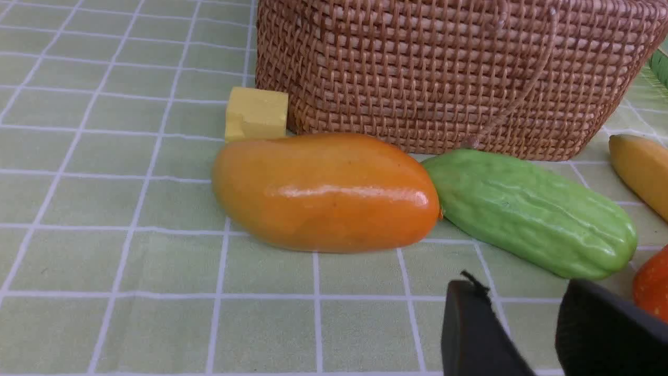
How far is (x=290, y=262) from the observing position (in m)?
0.248

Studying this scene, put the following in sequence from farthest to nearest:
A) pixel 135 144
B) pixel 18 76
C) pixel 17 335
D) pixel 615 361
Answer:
1. pixel 18 76
2. pixel 135 144
3. pixel 17 335
4. pixel 615 361

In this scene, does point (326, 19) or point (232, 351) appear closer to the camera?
point (232, 351)

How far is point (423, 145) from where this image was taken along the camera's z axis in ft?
1.052

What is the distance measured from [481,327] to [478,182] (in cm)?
17.5

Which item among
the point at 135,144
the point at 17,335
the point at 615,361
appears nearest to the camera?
the point at 615,361

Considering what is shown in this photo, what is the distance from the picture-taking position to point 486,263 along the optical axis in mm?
266

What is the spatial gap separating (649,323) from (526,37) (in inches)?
8.50

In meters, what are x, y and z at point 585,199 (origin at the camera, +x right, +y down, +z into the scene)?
(0.133, 0.006, 0.251)

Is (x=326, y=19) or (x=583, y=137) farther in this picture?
(x=583, y=137)

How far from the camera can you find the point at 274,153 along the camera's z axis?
231 millimetres

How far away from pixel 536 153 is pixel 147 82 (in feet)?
0.918

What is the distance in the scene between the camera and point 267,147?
9.28 inches

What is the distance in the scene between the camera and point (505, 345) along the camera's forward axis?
83 millimetres

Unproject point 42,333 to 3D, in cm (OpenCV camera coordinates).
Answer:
(-12.4, 6.2, 20.3)

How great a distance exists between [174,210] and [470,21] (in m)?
0.192

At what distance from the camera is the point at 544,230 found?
243mm

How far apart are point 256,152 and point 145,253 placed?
0.249 feet

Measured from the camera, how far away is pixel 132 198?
26.2 centimetres

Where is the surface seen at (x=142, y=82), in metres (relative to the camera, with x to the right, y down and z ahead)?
(-0.136, -0.075, 0.339)

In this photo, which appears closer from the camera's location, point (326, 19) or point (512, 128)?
point (326, 19)

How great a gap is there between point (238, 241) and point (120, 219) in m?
0.063

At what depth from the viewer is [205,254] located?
0.797 ft
